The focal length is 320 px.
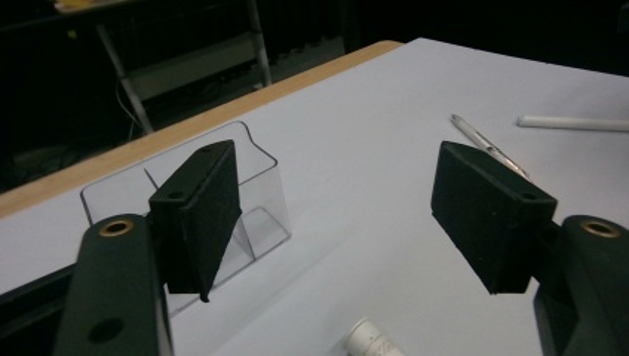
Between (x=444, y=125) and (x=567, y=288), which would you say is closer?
(x=567, y=288)

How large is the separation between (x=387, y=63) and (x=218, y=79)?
1.920 meters

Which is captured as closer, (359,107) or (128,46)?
(359,107)

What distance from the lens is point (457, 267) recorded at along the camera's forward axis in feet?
0.859

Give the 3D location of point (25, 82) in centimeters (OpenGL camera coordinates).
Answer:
(-126.1, 42.0, -139.7)

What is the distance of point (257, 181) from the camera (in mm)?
244

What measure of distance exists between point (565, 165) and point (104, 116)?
186.5 centimetres

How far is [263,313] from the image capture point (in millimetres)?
248

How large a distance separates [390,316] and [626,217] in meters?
0.233

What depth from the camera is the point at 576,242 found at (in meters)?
0.064

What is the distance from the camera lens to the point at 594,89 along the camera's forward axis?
17.78 inches

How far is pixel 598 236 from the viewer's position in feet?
0.214

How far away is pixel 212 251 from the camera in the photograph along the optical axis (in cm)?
8.7

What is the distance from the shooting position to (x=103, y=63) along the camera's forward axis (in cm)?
147.0

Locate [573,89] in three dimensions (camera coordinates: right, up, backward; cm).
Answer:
(37.1, 12.7, -45.8)

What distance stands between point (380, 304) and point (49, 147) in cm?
194.2

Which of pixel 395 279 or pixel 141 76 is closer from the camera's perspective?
pixel 395 279

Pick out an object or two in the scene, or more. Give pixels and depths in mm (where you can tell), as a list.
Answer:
- stick (570,123): 385 mm
- pen (487,146)
- organizer (260,193): 252 mm
- tube (371,338): 204 mm
